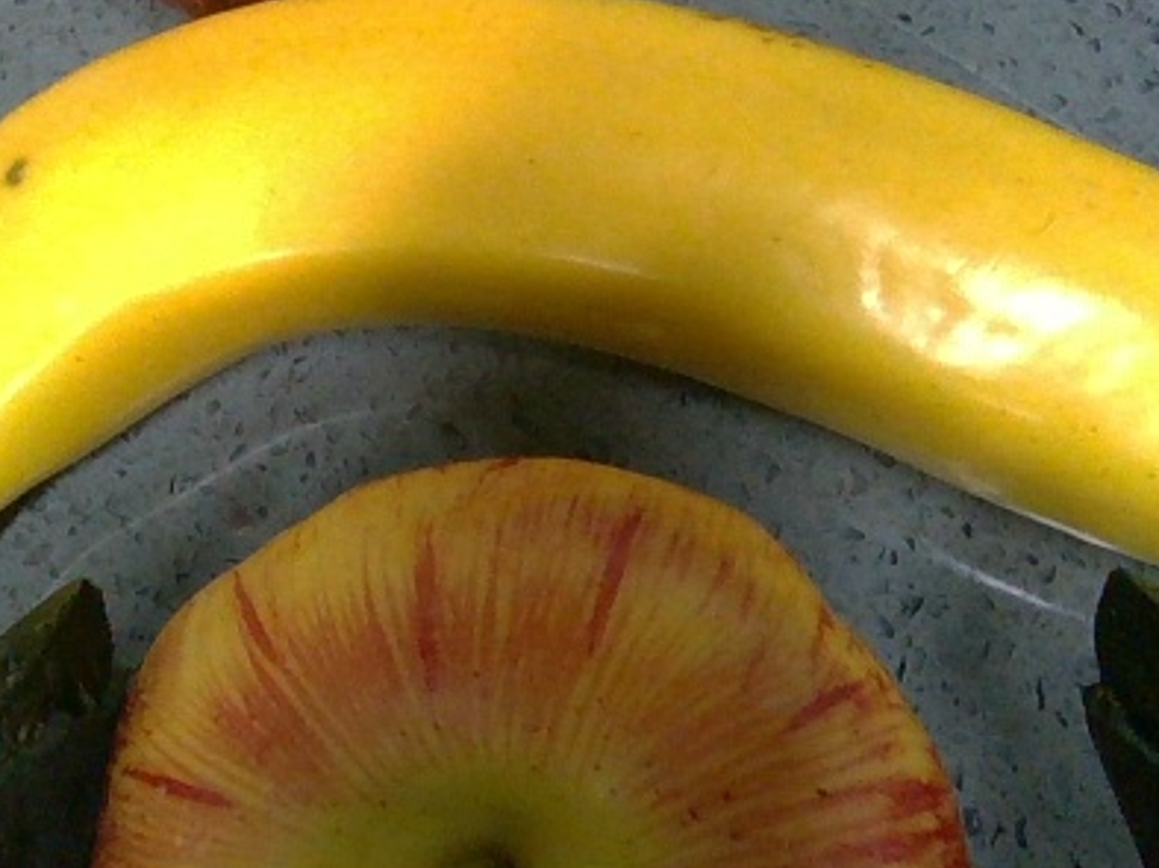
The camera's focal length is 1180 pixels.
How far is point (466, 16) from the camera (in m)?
0.128
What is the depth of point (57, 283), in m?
0.130
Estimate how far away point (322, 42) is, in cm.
12.9
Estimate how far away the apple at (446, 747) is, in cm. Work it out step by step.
Actual size ≈ 5.8 cm
Edges: (116, 747), (933, 747)
Size in the image = 933 − 116 = 817 px
Depth = focal length × actual size / size in the image = 1180 × 5.8 / 817 = 8.4 cm
